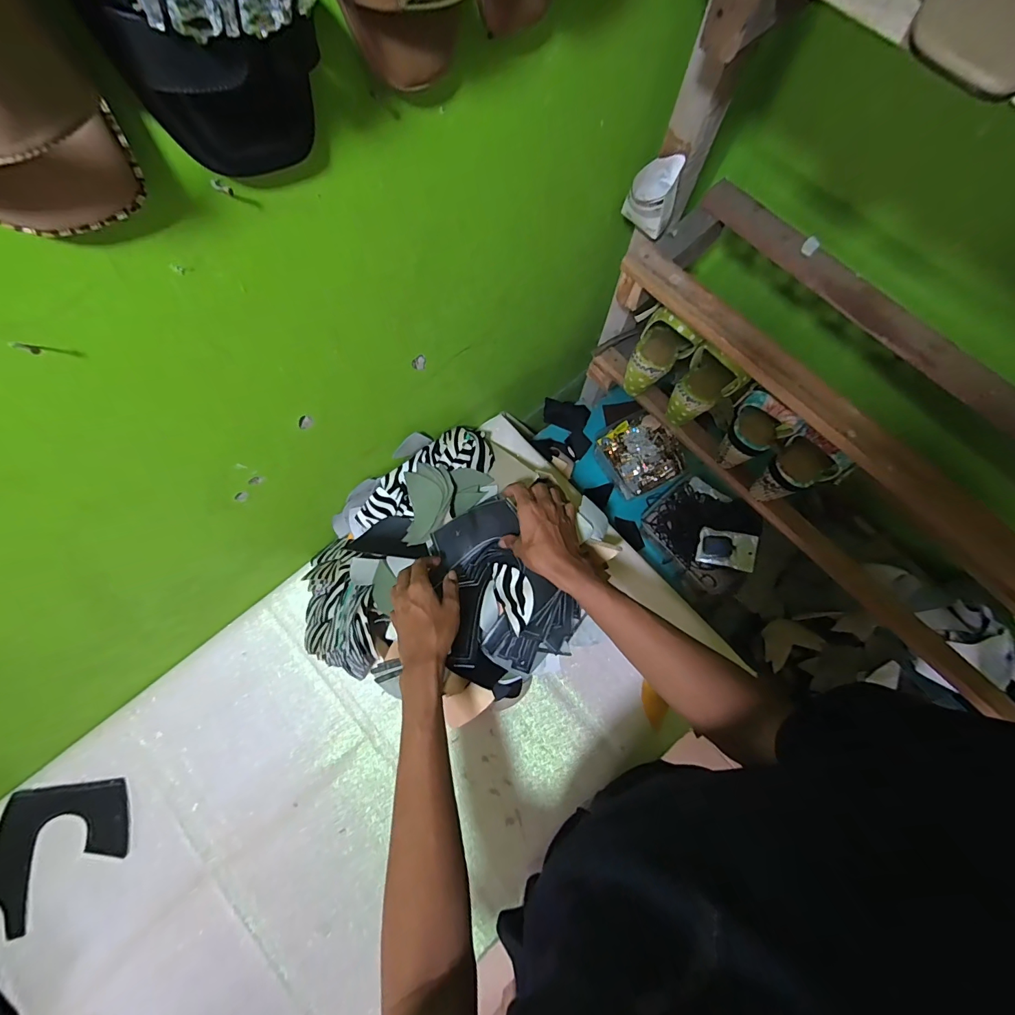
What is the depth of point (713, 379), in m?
0.589
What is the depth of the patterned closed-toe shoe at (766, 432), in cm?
60.5
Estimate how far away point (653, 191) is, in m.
0.494
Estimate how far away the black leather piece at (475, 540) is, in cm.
60.6
